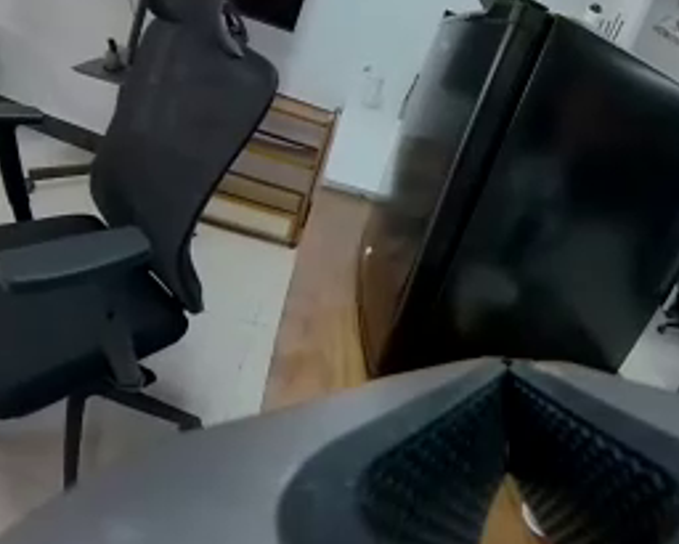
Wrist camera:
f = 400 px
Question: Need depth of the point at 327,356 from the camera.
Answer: I'd say 55.5 cm.

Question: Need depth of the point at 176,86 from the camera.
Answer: I'd say 83.5 cm.

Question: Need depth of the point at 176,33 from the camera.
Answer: I'd say 82.3 cm.

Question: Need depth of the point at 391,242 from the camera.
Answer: I'd say 52.2 cm.

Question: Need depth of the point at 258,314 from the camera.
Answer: I'd say 164.6 cm.

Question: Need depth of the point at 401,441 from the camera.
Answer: I'd say 8.0 cm.

